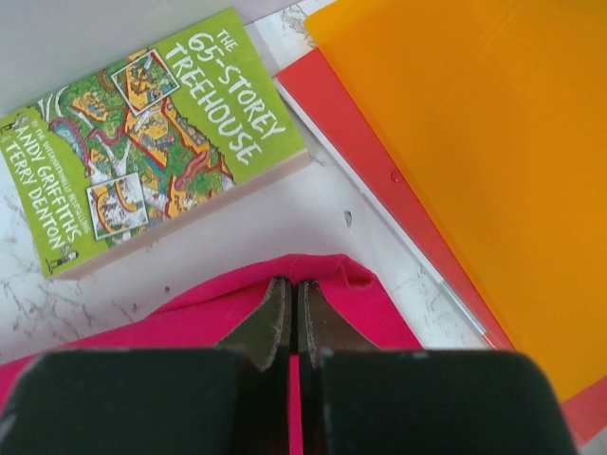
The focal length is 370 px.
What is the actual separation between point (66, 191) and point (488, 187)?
29.2cm

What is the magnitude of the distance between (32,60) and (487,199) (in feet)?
1.056

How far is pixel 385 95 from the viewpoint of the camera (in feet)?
0.865

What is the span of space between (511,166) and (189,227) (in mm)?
232

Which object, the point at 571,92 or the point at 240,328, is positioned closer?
the point at 240,328

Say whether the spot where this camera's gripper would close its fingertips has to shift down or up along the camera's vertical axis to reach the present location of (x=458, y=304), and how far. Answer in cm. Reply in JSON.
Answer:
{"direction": "down", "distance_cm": 2.9}

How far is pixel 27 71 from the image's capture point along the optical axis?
0.254 meters

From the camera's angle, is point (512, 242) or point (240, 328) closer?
point (240, 328)

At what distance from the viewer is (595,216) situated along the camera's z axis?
24.3cm

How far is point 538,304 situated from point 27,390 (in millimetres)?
273

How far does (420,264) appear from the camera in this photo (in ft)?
0.862

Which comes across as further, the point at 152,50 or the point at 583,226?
the point at 152,50

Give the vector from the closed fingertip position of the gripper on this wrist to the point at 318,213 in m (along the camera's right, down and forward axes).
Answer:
(0.014, -0.032, 0.123)

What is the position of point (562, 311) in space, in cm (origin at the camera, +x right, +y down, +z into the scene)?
(16.8, 5.3, 23.5)

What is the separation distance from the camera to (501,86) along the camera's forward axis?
25.9cm

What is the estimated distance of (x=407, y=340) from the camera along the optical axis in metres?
0.244

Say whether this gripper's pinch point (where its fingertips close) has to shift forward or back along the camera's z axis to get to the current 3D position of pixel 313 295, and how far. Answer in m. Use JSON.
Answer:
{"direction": "back", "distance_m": 0.034}

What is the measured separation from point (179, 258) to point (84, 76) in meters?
0.156

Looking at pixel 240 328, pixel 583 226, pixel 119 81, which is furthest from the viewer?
pixel 119 81

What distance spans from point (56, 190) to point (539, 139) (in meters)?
0.338

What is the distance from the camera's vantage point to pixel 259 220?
0.898 ft

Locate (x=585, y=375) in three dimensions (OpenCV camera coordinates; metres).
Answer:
(0.178, 0.092, 0.229)

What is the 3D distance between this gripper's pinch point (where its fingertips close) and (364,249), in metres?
0.126

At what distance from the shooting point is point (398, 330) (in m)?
0.244

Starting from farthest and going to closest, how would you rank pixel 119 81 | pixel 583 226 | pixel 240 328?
pixel 119 81 → pixel 583 226 → pixel 240 328

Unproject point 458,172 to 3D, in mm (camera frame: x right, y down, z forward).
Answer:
(107, -39, 252)

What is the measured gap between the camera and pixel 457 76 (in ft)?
0.861
